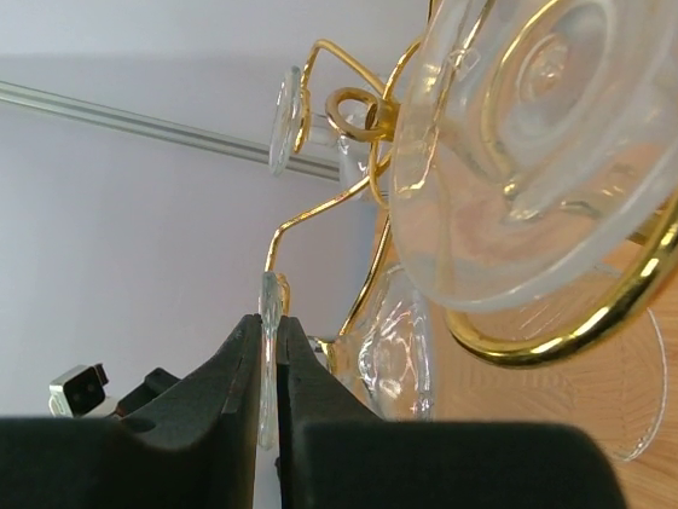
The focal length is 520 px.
(1) I'm wondering how far the point at (347, 227) is from the point at (516, 386). (in mm) No need to be exact.
Solution: ~576 mm.
(2) Say the depth of the point at (516, 386). (in mm) No need to be exact.
Solution: ~566 mm.
(3) How far is the point at (114, 165) from me, looking through this camera, in mm? No need to be exact.
Solution: ~937 mm.
(4) Of the point at (41, 354) and the point at (117, 28), which sits deeper in the scene?
Solution: The point at (41, 354).
(5) Tell me the distance from the viewpoint to the point at (125, 197). (in mm) No need to be exact.
Solution: ~940 mm.
(6) Could you estimate how far the point at (121, 160) is from the camera, in mm? No need to be exact.
Solution: ~941 mm.
(7) Give me the direct distance from the point at (121, 160) to the point at (125, 197). (in mm) No need to be exact.
Solution: ~71 mm.
(8) What's the camera's distance to the point at (347, 227), in mm? No need to be exact.
Solution: ~1080 mm.
